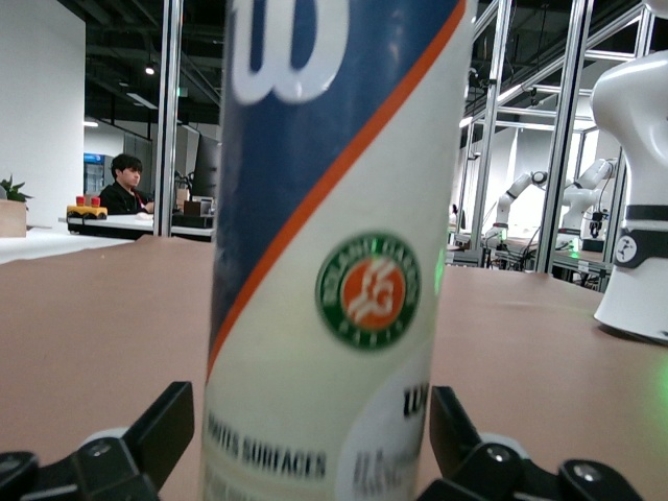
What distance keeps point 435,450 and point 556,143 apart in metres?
1.287

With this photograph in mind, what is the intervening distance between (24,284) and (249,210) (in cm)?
61.2

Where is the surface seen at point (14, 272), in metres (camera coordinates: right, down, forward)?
(-0.498, 0.028, 0.618)

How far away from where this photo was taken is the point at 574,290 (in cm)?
93.7

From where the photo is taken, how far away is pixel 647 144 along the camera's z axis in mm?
557

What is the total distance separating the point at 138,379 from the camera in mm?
303

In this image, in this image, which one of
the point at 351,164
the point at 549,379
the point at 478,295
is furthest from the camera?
the point at 478,295

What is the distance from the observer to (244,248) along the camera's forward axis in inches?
3.97

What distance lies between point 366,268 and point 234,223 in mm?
35

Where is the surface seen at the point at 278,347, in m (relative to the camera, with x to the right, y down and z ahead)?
(-0.014, 0.023, 0.099)

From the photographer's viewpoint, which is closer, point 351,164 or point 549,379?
point 351,164

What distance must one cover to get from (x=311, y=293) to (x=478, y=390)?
0.294m

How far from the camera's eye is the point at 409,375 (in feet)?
0.354

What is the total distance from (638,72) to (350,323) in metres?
0.658

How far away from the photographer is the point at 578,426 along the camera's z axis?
0.293 metres

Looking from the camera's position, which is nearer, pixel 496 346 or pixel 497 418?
pixel 497 418

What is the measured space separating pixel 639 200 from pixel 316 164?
0.625 metres

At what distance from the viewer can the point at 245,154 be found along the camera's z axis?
3.90 inches

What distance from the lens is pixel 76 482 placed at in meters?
0.095

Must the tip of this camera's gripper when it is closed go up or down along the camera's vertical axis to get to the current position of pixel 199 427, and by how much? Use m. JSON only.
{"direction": "down", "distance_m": 0.045}

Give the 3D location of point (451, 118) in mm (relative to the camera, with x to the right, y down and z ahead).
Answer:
(29, -35, 102)

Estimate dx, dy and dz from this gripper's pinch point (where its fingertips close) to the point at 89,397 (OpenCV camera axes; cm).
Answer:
(-15.7, 3.4, 10.7)

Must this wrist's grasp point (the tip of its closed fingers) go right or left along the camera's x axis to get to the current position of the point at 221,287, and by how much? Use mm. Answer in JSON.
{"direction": "left", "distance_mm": 20}

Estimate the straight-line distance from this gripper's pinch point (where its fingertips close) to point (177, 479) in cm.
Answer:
9.3

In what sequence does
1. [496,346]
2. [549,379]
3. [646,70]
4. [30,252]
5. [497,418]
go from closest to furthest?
[497,418], [549,379], [496,346], [646,70], [30,252]

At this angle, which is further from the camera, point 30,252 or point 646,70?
point 30,252

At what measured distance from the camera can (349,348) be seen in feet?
0.325
